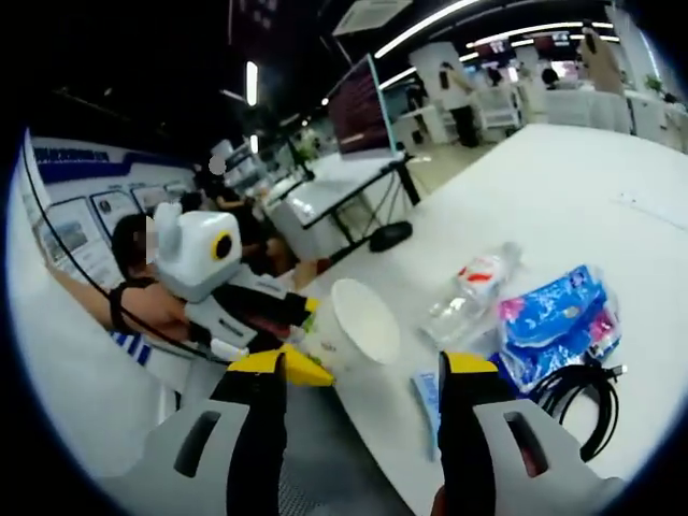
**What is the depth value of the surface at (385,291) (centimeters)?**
36.7 centimeters

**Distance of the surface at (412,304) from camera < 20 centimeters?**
no

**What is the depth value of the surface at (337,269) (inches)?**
19.6 inches

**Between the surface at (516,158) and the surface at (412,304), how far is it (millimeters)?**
564 millimeters

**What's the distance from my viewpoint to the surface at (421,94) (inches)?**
137.4 inches

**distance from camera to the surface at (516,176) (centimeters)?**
43.9 centimeters

